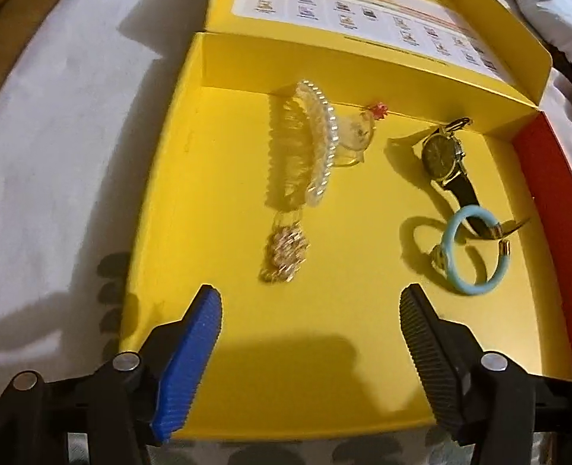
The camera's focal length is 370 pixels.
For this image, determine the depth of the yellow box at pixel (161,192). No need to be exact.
~19 cm.
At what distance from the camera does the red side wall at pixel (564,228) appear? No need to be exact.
~26 cm.
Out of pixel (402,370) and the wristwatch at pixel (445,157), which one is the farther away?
The wristwatch at pixel (445,157).
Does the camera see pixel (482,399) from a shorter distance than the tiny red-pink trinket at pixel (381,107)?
Yes.
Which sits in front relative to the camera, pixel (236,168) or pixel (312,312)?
Pixel (312,312).
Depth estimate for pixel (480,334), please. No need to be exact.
~23 cm.
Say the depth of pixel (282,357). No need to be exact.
~21 cm.
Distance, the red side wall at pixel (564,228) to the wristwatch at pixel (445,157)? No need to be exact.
~14 cm.
